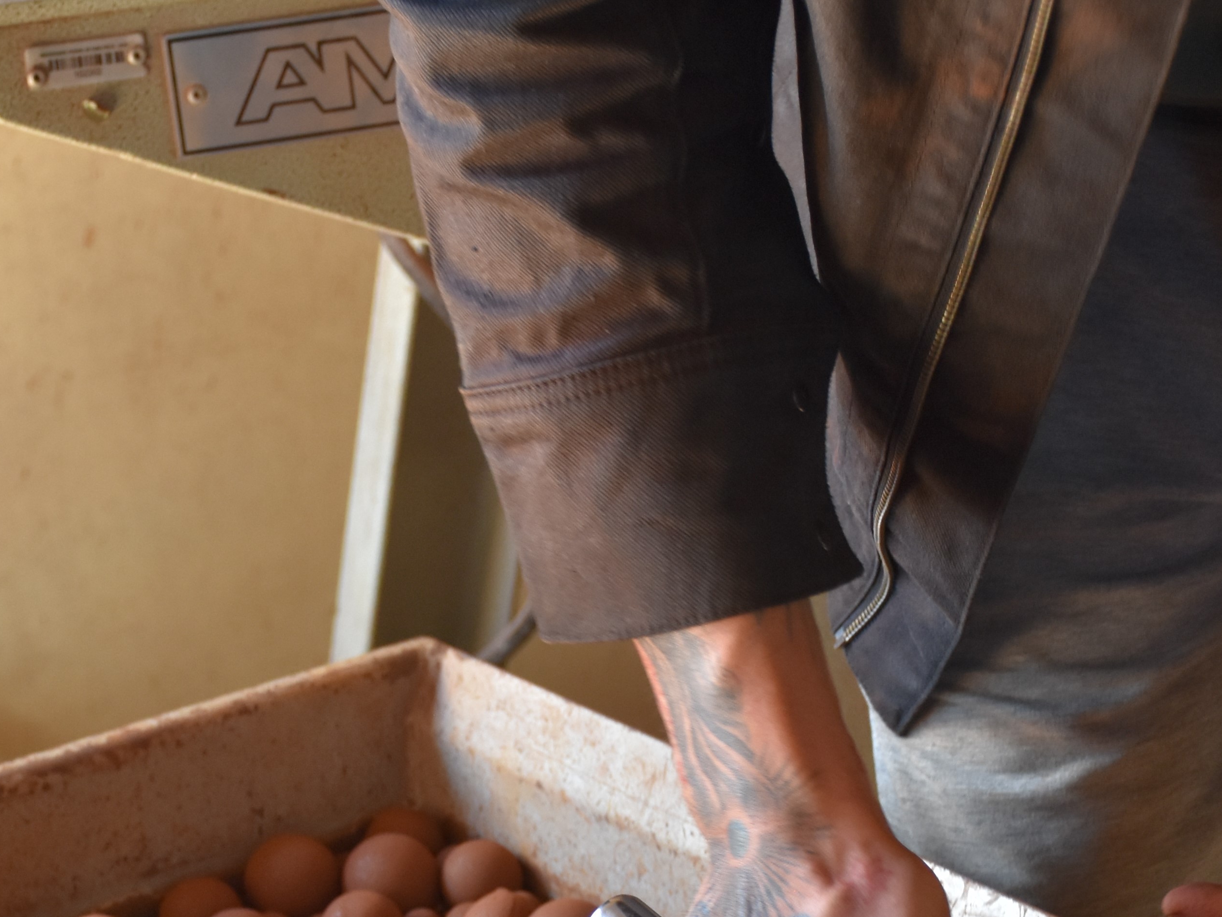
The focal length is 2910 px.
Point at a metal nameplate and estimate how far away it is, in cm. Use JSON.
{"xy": [88, 61], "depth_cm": 117.7}
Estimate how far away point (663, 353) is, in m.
0.95
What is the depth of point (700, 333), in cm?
96.0
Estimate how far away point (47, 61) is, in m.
1.17
